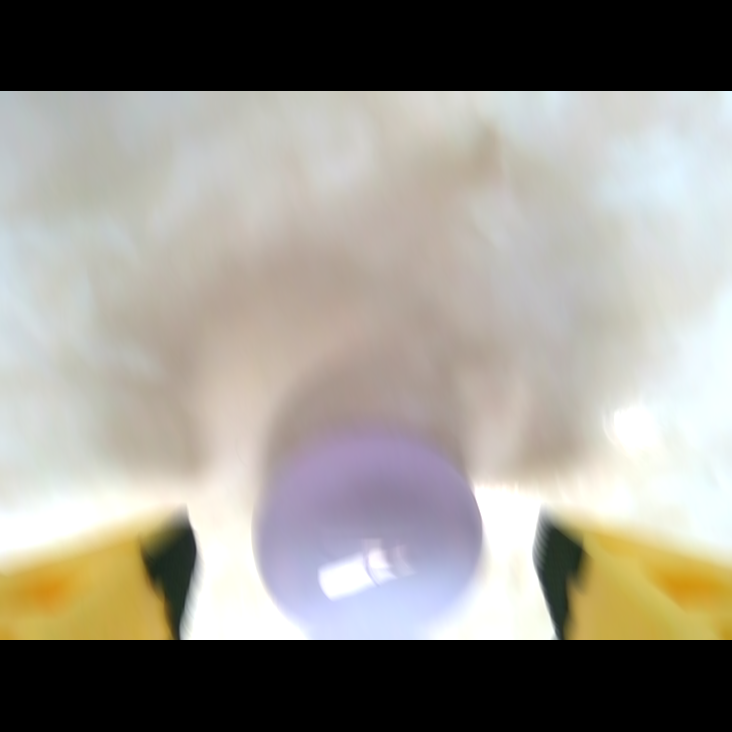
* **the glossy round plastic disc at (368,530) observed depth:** 3.5 in
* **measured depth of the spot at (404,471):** 3.4 in
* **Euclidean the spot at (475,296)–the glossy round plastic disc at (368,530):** 2.1 in
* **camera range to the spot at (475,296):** 3.8 in
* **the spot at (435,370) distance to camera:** 4.0 in
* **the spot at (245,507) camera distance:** 4.3 in
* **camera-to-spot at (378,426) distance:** 4.1 in
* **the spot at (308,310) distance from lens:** 3.8 in
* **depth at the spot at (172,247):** 3.7 in
